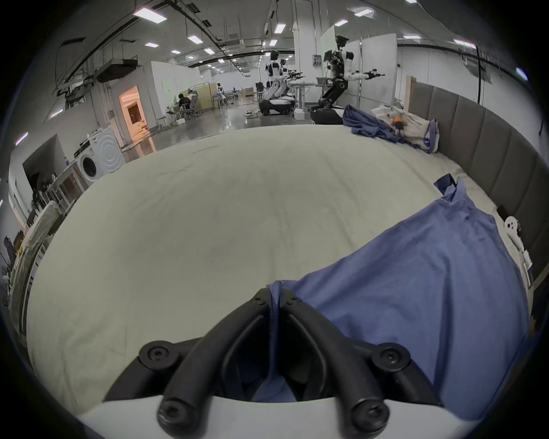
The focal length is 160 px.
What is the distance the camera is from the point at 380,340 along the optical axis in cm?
10.1

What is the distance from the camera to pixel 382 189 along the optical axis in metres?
0.274

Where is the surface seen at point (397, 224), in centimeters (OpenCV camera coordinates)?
(18.6, 0.7, 20.1)

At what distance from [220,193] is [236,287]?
0.187m

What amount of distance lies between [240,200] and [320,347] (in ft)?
0.806

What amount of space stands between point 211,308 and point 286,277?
86mm

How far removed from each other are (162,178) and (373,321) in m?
0.528

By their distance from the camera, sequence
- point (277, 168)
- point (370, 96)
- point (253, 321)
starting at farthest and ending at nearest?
point (370, 96) > point (277, 168) > point (253, 321)

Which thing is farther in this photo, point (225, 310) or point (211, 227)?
point (211, 227)

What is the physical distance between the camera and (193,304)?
0.146m

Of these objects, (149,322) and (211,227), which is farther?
(211,227)

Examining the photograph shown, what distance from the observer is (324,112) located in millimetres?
1836

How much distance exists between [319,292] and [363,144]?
1.722ft

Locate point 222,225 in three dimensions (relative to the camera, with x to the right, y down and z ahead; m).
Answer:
(-0.076, 0.007, 0.230)

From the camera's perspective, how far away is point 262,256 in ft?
0.619

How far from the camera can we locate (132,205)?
0.295 metres

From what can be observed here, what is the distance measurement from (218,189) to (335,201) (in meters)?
0.217

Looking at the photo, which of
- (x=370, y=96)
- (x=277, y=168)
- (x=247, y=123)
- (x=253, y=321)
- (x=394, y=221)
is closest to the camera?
(x=253, y=321)

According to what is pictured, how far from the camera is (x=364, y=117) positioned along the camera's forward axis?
0.592m

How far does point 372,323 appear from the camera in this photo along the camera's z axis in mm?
115

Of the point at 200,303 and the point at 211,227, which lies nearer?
the point at 200,303

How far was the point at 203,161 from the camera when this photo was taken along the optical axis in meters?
0.414

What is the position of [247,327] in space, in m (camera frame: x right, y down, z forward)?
(-0.013, 0.052, 0.067)
